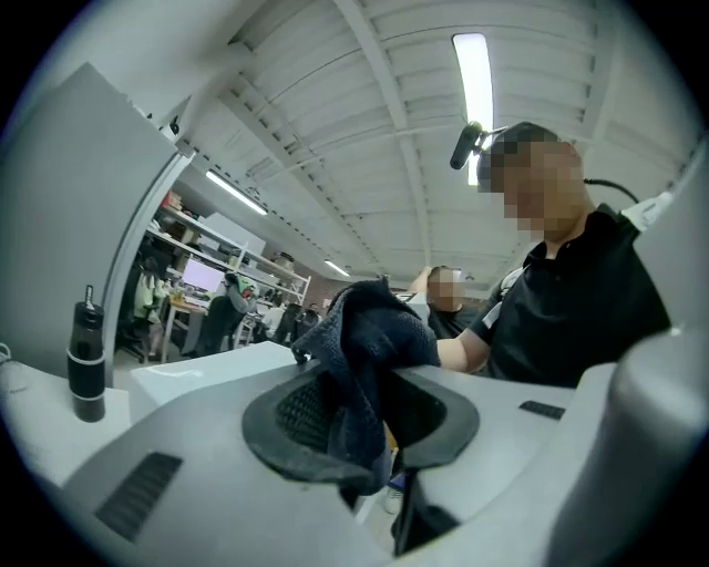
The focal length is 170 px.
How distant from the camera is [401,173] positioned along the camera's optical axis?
1763 millimetres

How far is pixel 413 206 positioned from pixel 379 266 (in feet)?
8.63

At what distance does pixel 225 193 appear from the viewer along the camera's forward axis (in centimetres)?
257.7

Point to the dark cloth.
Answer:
(366, 354)

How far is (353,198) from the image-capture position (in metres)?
2.43

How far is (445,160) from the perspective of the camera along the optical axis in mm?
1416

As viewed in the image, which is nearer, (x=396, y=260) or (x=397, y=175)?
(x=397, y=175)

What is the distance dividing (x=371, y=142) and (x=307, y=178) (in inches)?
42.60

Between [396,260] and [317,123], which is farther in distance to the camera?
[396,260]

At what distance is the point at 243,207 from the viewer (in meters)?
2.98

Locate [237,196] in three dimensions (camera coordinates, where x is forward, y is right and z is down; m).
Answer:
(2.159, -1.836, -1.261)

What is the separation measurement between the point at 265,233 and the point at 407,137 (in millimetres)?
3559

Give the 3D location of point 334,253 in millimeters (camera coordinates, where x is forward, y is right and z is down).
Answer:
(4741, -602, -689)

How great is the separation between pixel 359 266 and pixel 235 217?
3.54 metres

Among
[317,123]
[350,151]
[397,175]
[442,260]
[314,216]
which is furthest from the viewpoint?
[442,260]

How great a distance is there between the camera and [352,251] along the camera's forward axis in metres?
4.34

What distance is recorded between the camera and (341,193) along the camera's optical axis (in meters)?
2.38

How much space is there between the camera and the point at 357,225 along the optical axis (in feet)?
10.25
